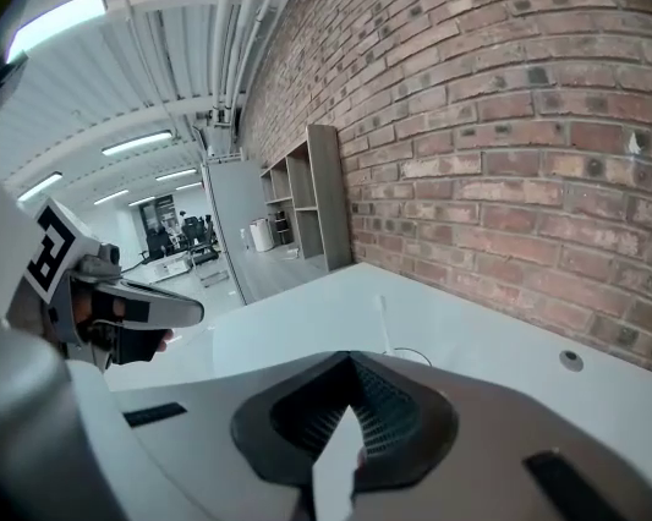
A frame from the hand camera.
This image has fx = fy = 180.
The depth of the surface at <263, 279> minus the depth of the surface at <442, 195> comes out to 41.9 cm.
